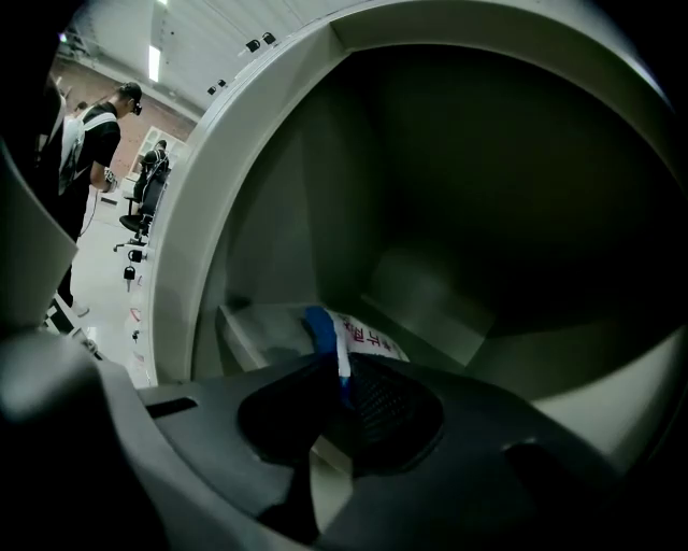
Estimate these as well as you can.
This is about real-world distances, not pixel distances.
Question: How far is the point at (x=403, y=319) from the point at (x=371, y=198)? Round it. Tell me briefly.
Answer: 0.29 m or so.

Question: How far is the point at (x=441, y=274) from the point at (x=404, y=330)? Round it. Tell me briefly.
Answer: 0.16 m or so.

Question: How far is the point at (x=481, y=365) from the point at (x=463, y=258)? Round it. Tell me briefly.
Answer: 0.24 m or so.

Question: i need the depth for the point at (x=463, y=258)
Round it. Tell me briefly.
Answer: The depth is 0.32 m.

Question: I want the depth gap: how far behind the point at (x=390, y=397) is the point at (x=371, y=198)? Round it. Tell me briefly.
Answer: My estimate is 0.16 m.

